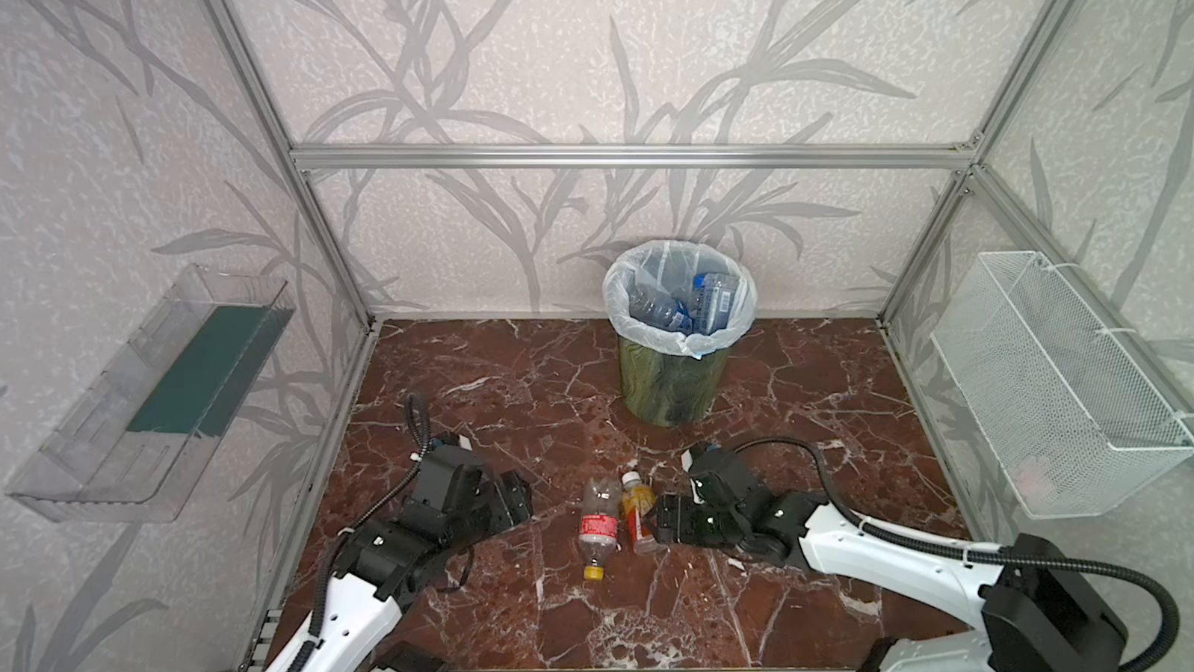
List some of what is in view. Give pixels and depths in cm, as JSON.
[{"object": "clear crumpled bottle white cap", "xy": [648, 302], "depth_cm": 97.8}, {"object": "clear ribbed bottle blue cap", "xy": [717, 291], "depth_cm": 91.3}, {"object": "orange drink bottle", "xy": [637, 498], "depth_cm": 89.8}, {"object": "white plastic bin liner", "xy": [678, 259], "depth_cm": 98.8}]
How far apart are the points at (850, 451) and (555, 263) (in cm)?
69.7
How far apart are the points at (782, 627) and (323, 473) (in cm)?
83.4
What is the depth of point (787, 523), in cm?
60.6
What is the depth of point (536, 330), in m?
1.221
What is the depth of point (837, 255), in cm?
117.4
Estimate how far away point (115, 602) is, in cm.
64.8
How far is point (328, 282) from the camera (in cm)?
114.5
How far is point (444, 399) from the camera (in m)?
1.102
